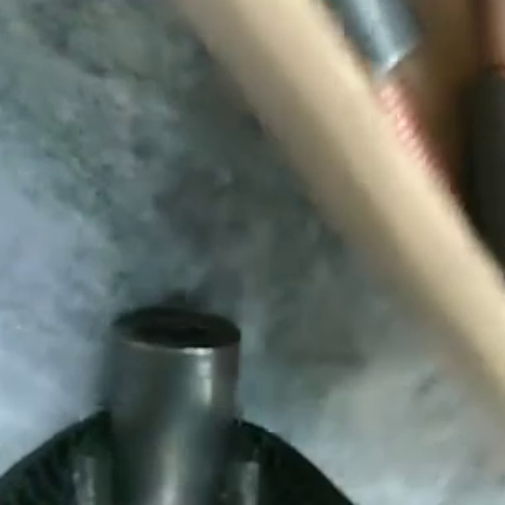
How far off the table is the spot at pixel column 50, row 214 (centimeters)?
0.0 cm
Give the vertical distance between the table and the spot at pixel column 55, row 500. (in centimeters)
1.7 cm
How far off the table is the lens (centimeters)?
10.4 cm
